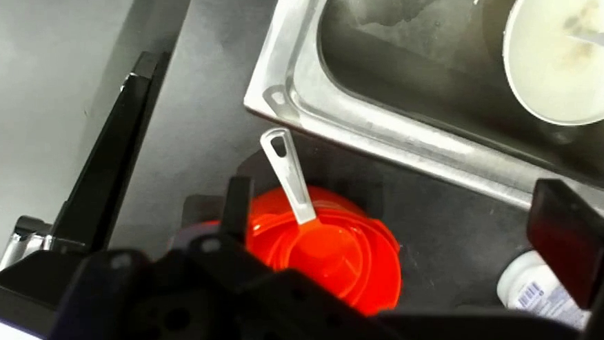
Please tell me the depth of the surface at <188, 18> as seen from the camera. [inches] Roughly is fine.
14 in
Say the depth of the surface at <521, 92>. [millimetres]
484 mm
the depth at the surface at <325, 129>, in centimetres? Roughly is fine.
40 cm
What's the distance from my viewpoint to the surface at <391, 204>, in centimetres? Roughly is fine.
45 cm
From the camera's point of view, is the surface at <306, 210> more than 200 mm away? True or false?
true
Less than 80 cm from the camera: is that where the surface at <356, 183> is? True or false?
true
